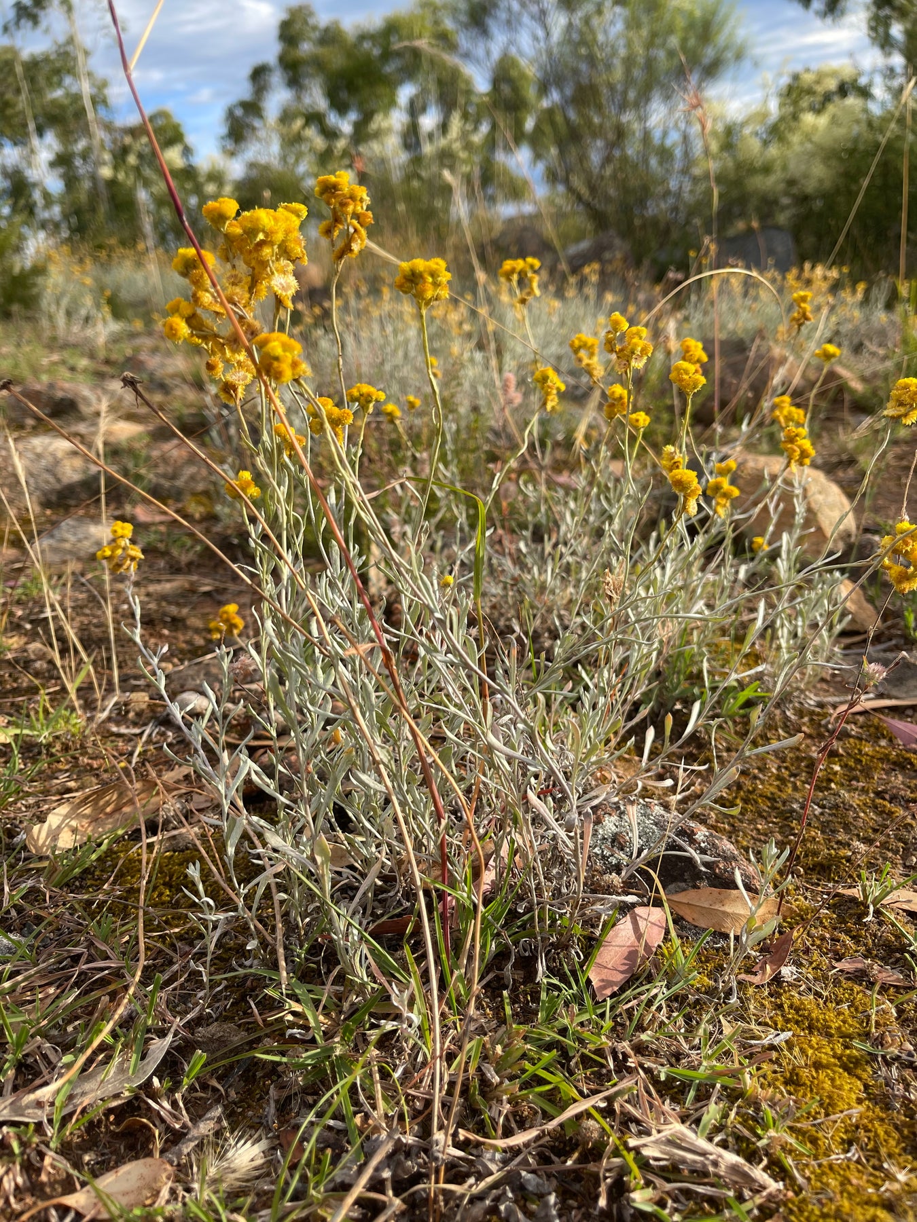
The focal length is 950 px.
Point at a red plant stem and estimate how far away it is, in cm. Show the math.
Location: (813, 783)
Opposite edges: (776, 913), (857, 683)
Size in the image = √((857 - 776)² + (913 - 683)²) = 244 px
Physical size ≈ 11.2 cm
Distance from the camera = focal length × physical size / size in the image = 950 × 11.2 / 244 = 43.6 cm
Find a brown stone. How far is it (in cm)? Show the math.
Location: (782, 519)
Opposite edges: (736, 472), (855, 535)
Size in the image = √((855 - 736)² + (535 - 472)²) = 135 px
Physical size ≈ 12.0 cm
Distance from the camera = focal length × physical size / size in the image = 950 × 12.0 / 135 = 84.4 cm
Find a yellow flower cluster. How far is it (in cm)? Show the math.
Location: (241, 285)
Opposite edges: (209, 373), (263, 209)
Size in the image = √((263 - 209)² + (373 - 209)²) = 173 px
Physical size ≈ 6.2 cm
Distance from the camera = focal length × physical size / size in the image = 950 × 6.2 / 173 = 34.0 cm
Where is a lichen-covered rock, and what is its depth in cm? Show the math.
Location: (668, 846)
Opposite edges: (593, 825), (759, 878)
Size in the image = √((759 - 593)² + (878 - 825)²) = 174 px
Physical size ≈ 8.8 cm
Distance from the camera = focal length × physical size / size in the image = 950 × 8.8 / 174 = 48.0 cm
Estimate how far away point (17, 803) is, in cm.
54.6
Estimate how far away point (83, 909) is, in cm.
47.2
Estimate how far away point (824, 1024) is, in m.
0.405
